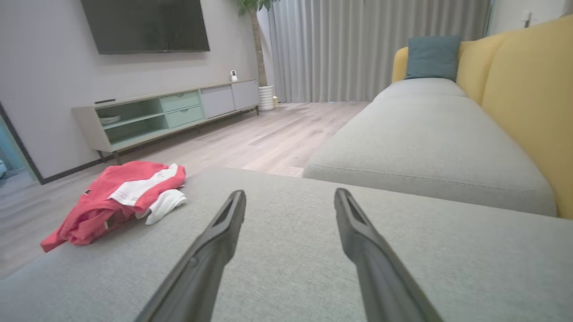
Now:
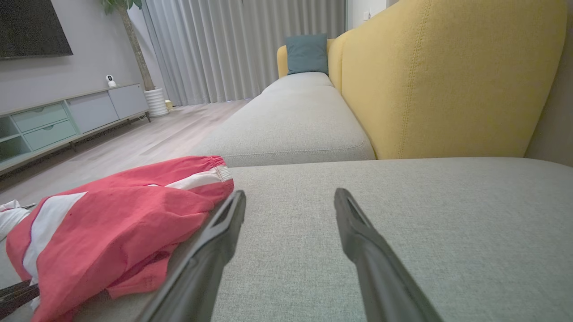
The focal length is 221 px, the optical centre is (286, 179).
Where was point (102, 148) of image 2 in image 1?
[219, 133]
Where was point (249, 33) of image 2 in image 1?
[365, 34]
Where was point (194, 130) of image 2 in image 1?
[296, 128]
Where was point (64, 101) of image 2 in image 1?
[199, 90]
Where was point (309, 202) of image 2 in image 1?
[527, 282]
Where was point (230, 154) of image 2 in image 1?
[358, 168]
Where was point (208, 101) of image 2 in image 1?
[311, 100]
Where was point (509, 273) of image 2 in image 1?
out of view
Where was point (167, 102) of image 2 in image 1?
[274, 98]
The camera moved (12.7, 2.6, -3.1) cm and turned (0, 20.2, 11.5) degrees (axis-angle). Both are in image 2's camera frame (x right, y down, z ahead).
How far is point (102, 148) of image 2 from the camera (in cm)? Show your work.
In image 1: (219, 133)
Lens distortion: small
Without the rotation = (219, 133) rotated by (0, -20.2, -11.5) degrees = (109, 150)
Disparity in x = 109 - 102 = 7 px, too small to triangulate
Estimated depth ≈ 204.6 cm
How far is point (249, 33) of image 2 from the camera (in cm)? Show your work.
In image 1: (365, 34)
Lens distortion: small
Without the rotation = (365, 34) rotated by (0, -20.2, -11.5) degrees = (256, 35)
Disparity in x = 256 - 249 = 7 px, too small to triangulate
Estimated depth ≈ 318.8 cm
